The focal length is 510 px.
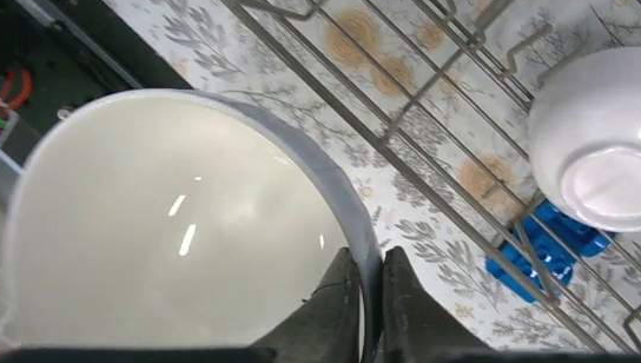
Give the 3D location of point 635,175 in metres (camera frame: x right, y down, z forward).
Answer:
(0.160, -0.003, 0.242)

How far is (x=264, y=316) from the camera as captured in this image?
0.615 feet

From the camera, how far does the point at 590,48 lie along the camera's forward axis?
1.117ft

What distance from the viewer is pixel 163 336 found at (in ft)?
0.619

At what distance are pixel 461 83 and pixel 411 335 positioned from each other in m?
0.317

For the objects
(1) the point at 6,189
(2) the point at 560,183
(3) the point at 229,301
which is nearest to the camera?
(3) the point at 229,301

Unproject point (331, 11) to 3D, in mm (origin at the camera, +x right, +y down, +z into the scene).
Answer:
(9, -124, 376)

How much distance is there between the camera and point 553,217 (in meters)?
0.349

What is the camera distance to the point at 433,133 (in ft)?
1.248

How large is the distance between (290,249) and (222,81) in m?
0.255

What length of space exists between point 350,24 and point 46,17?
245 millimetres

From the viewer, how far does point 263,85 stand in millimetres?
401

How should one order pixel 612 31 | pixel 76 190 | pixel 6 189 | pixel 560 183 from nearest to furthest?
pixel 76 190 → pixel 560 183 → pixel 612 31 → pixel 6 189

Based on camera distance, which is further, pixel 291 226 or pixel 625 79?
pixel 625 79

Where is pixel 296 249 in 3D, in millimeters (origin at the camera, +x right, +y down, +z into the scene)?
(-8, 24, 182)

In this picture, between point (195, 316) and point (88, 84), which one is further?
point (88, 84)

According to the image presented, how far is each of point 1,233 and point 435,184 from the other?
395 mm

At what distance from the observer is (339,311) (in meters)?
0.092

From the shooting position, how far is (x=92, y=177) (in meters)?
0.171

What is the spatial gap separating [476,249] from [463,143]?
86 millimetres

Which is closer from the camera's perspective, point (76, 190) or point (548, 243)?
point (76, 190)

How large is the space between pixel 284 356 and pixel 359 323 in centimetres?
2.0

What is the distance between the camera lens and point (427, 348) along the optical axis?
7.3 cm
